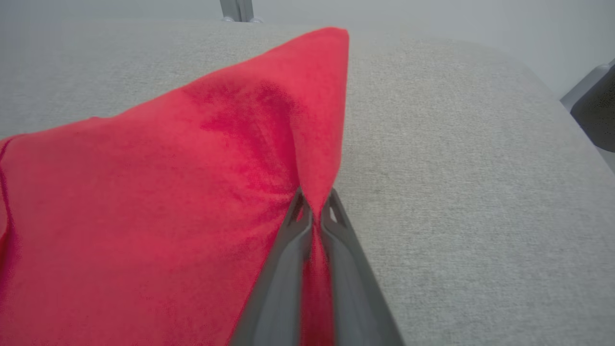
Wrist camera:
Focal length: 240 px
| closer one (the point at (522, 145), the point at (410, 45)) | The point at (522, 145) |
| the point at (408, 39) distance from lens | 31.4 cm |
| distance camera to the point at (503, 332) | 13.7 cm |
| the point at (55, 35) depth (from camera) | 26.8 cm |
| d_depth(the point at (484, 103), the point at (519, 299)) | 9.8 cm |
